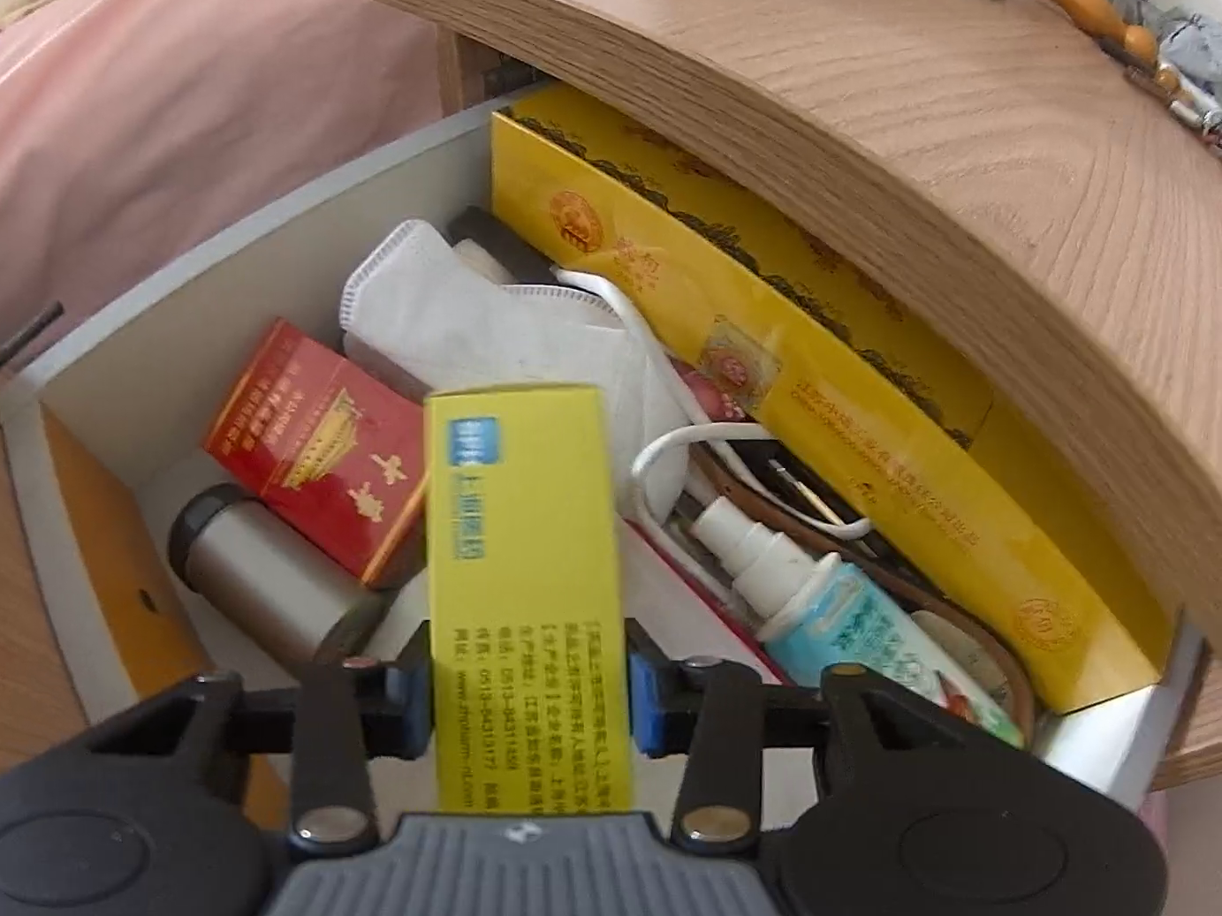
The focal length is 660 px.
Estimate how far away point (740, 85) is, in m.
0.111
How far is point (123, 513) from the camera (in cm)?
20.0
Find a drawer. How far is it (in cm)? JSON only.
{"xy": [101, 390], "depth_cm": 18.5}
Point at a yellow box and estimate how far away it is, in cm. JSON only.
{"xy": [525, 549], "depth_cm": 12.5}
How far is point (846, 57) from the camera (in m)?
0.122
